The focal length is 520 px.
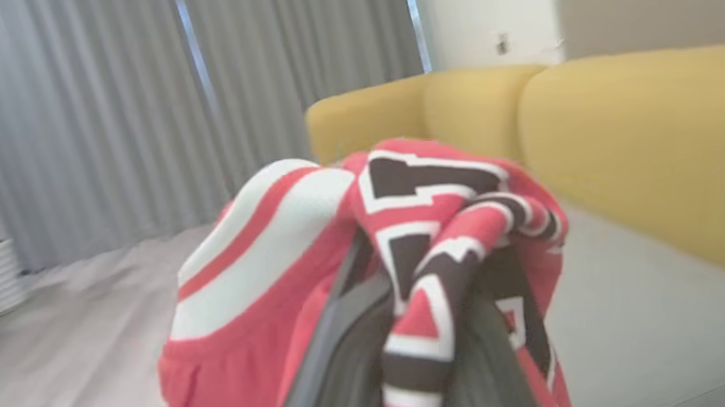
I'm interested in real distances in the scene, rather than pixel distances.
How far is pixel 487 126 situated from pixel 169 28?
8.029ft

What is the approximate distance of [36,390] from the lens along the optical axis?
188.9cm

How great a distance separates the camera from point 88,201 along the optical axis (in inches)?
139.75

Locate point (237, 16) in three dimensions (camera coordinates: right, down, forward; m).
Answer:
(-0.819, -1.236, 3.410)

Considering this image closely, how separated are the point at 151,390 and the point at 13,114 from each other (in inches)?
101.22

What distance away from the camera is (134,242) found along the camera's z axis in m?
3.634

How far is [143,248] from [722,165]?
3327 mm

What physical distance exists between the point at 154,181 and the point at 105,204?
34.6cm

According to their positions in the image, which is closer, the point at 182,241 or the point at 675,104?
the point at 675,104

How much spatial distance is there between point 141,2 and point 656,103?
326.6 centimetres

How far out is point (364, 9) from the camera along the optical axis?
3.512 metres

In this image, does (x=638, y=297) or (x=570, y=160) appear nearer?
(x=638, y=297)

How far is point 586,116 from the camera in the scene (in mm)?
1206

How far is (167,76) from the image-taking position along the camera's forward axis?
344.1 centimetres

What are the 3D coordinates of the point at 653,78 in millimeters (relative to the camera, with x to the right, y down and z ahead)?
(592, -253, 994)

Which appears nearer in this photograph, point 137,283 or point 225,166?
point 137,283

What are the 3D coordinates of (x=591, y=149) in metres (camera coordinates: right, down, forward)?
(0.562, -0.131, 1.222)

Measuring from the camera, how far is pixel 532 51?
2.008m

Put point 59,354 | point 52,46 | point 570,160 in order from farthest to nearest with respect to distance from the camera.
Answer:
point 52,46 > point 59,354 > point 570,160

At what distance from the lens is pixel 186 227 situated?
3.655 metres

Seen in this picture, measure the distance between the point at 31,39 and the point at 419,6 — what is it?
2.467m

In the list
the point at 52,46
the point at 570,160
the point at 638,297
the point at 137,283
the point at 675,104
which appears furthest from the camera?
the point at 52,46

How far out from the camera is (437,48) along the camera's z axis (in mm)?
3247
